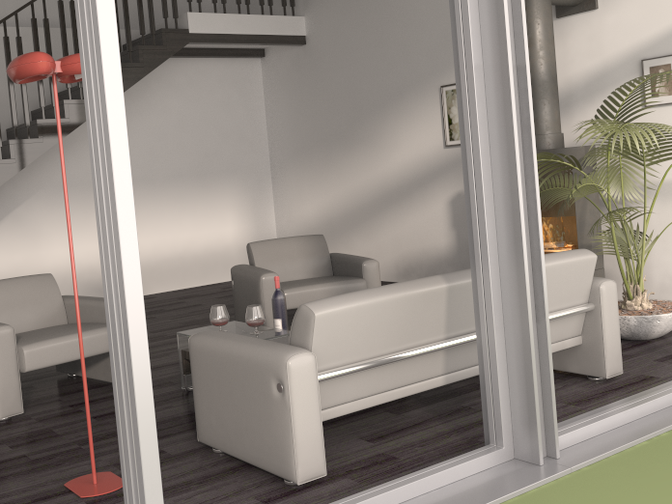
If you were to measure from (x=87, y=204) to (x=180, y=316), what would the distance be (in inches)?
83.2

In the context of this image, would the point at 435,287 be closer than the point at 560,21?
Yes

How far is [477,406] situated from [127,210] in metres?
2.48

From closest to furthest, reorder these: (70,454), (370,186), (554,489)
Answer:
1. (554,489)
2. (70,454)
3. (370,186)

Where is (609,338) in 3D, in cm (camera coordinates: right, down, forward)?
(141, 44, 449)

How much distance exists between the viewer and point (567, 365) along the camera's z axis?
15.4 feet

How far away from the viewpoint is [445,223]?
27.2ft

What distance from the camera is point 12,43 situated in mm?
8664

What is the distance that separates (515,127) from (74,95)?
6306 millimetres

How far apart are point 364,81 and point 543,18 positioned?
2.90 m

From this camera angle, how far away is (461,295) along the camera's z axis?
3.87 m

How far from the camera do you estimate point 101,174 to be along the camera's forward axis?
2408 mm

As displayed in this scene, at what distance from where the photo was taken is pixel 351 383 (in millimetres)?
3622

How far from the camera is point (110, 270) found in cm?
244

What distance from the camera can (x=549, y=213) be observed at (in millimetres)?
6391

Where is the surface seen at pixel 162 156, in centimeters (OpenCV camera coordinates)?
(-199, -109, 973)

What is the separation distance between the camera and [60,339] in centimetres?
486

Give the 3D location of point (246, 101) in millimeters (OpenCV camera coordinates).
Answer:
(-1096, -1843, 10390)

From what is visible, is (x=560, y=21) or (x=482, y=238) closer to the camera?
(x=482, y=238)

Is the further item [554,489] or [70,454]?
[70,454]

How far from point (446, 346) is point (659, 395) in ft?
3.32

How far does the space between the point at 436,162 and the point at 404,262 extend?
45.5 inches

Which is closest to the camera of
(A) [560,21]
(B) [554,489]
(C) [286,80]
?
(B) [554,489]
